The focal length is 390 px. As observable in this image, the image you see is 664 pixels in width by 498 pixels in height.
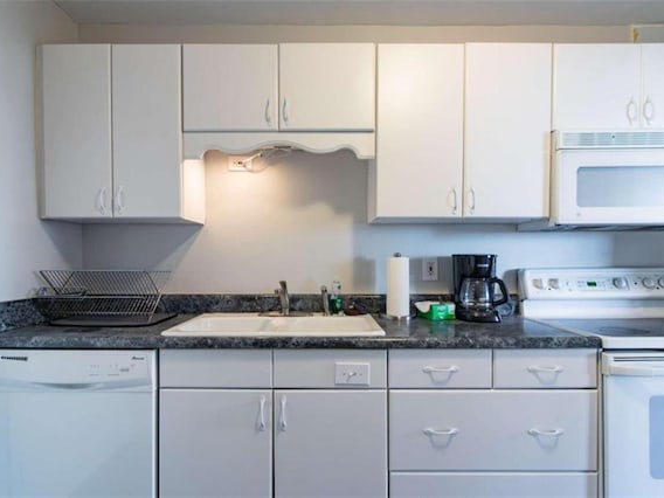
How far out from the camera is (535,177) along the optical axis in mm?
1730

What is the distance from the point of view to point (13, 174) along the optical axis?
1.51m

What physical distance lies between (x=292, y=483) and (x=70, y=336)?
3.25 feet

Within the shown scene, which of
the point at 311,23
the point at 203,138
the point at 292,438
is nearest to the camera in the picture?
the point at 292,438

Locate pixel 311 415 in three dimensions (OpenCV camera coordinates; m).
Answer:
(-0.08, 0.61, 1.42)

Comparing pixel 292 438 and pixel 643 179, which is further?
pixel 643 179

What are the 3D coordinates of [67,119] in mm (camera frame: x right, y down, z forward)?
(-1149, -560, 1634)

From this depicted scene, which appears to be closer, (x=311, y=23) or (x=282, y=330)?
(x=282, y=330)

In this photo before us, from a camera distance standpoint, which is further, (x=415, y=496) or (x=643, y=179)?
(x=643, y=179)

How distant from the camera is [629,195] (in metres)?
1.74

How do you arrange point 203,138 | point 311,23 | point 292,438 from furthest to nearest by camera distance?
1. point 311,23
2. point 203,138
3. point 292,438

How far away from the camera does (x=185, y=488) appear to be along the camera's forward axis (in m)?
1.41

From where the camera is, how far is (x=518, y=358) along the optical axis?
1.47 metres

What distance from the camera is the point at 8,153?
149 centimetres

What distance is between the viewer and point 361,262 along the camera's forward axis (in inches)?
80.2

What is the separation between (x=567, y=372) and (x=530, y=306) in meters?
0.55

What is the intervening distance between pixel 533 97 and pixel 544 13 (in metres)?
0.55

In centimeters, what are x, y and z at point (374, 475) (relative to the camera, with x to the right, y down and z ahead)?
(16, 83, 144)

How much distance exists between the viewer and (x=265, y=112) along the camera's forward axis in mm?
1679

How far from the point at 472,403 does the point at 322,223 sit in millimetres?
1070

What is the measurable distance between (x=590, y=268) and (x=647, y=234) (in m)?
0.35

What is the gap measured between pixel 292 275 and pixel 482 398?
1.03 metres

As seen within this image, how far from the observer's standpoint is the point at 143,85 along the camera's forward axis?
64.9 inches
